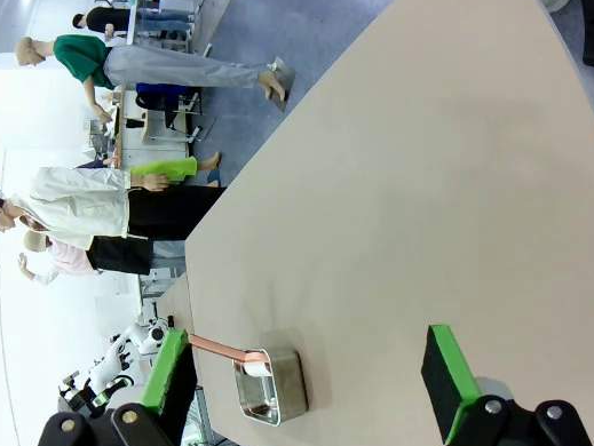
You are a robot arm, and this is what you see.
Who is nearer to the camera, the surface at (401, 73) or the surface at (243, 101)? The surface at (401, 73)
What is the depth value of the surface at (24, 401) (feet)? No need to be exact. Roughly 14 feet
From where the camera stands, is the surface at (546, 366) or the surface at (166, 57) closer? The surface at (546, 366)
Please tell me the depth of the surface at (134, 129) as seen from the camera. Measure in feet. No need to be exact. Roughly 14 feet
Length of the straight line joining the surface at (134, 129) and the surface at (243, 101) (feet)? No need to be exact. Roughly 6 feet
